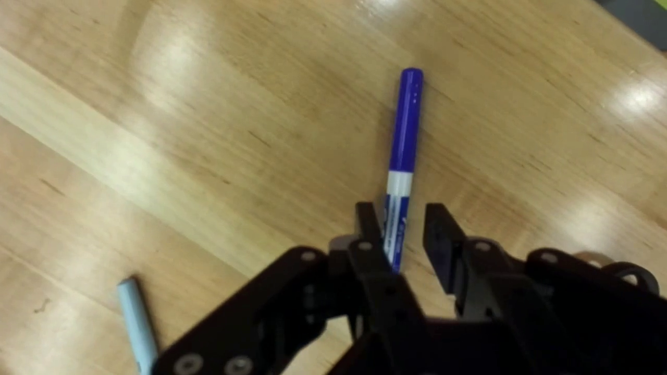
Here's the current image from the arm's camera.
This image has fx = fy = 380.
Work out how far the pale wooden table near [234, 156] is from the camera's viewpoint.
0.180m
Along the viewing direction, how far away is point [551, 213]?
0.187m
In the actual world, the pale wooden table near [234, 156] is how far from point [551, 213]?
0.156m
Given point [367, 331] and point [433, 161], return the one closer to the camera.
Point [367, 331]
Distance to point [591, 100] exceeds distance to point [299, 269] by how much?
0.074m
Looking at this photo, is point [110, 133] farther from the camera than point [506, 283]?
Yes
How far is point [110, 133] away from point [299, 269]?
0.125m
